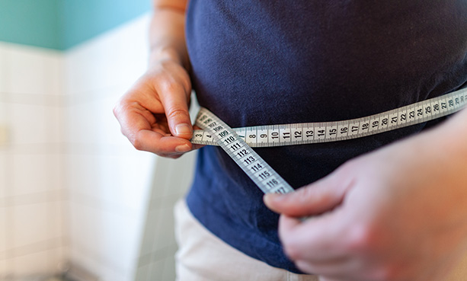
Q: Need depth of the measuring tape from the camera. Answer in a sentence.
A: I'd say 34.8 centimeters.
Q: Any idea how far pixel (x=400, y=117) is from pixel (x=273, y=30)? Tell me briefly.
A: Best guess: 13.5 centimeters.
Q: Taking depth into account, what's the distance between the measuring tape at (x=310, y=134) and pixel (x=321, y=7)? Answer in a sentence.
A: They're about 10.9 centimeters apart.
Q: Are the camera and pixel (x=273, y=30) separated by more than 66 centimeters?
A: nope
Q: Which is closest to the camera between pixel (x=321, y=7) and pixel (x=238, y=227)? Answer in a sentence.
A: The nearer one is pixel (x=321, y=7).
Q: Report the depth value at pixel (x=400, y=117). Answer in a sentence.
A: Pixel (x=400, y=117) sits about 34.1 centimeters away.
